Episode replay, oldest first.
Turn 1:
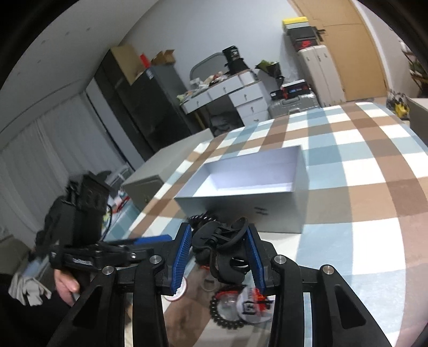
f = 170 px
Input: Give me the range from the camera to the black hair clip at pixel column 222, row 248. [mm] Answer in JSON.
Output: {"answer_mm": 110}
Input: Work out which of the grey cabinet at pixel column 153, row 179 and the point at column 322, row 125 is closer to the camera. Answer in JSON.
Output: {"answer": "point at column 322, row 125"}
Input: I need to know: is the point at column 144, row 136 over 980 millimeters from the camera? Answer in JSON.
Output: {"answer": true}
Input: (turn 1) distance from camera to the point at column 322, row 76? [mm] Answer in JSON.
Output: {"answer_mm": 1031}
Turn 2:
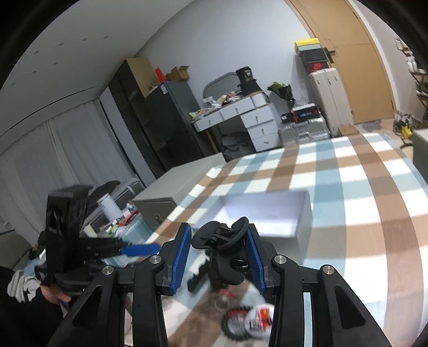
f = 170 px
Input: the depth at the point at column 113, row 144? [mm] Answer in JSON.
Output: {"answer_mm": 2919}
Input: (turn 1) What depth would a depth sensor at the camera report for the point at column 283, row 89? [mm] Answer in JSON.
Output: {"answer_mm": 1161}
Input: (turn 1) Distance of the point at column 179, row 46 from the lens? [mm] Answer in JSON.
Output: {"answer_mm": 1666}
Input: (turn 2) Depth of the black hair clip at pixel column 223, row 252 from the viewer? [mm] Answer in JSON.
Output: {"answer_mm": 113}
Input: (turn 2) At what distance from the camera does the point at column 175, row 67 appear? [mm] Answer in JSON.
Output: {"answer_mm": 1890}
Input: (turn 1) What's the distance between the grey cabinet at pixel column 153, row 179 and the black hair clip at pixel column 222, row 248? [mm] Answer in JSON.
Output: {"answer_mm": 495}
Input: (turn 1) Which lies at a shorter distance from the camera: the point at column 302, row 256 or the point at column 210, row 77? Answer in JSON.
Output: {"answer": "point at column 302, row 256"}
